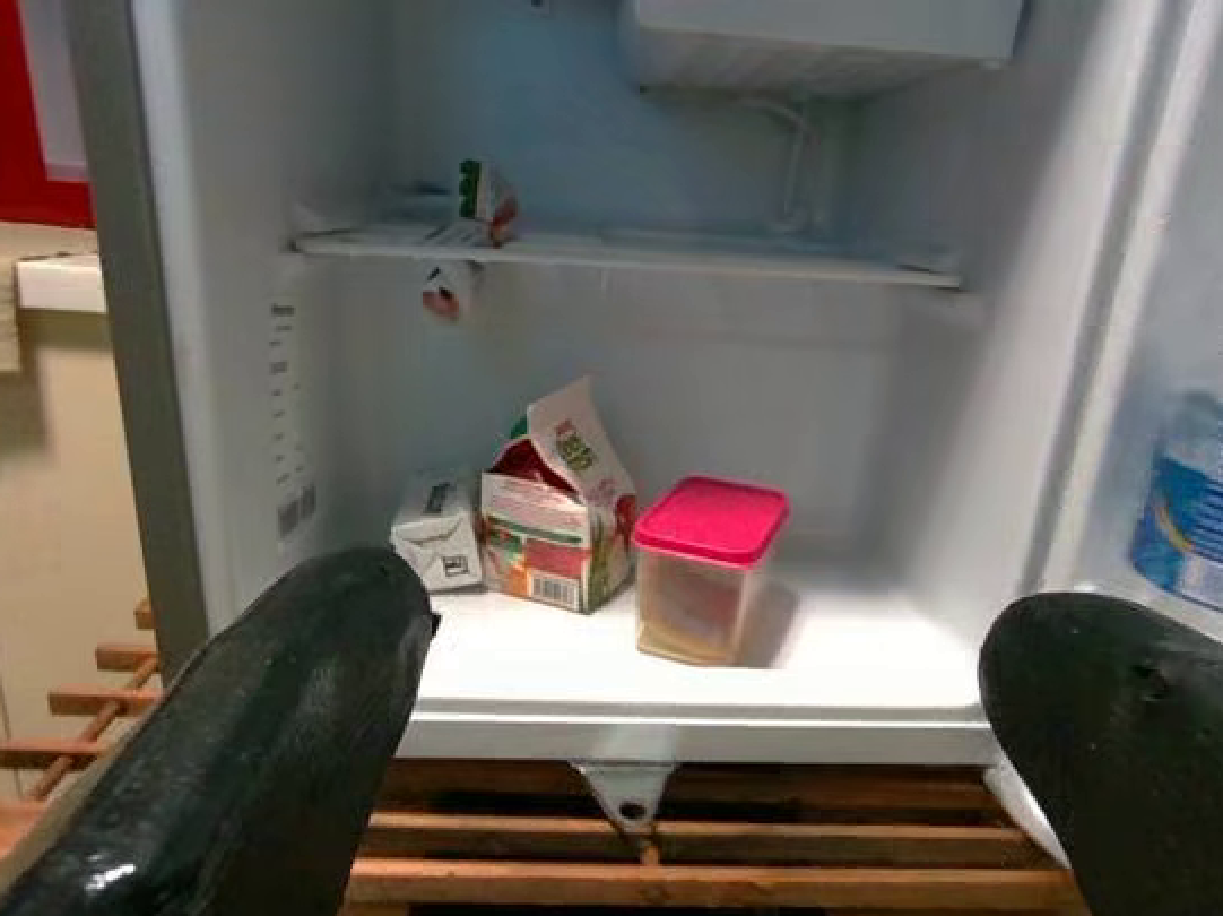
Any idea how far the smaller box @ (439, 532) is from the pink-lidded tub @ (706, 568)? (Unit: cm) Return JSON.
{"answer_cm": 14.9}
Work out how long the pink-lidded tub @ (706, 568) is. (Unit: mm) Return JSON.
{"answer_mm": 101}
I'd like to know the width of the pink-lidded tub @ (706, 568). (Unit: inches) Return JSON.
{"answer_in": 2.5}
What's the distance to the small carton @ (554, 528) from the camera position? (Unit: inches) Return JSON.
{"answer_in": 18.9}
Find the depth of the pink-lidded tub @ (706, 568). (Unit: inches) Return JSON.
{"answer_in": 17.2}
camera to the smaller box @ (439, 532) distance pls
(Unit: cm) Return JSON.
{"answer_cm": 48.9}
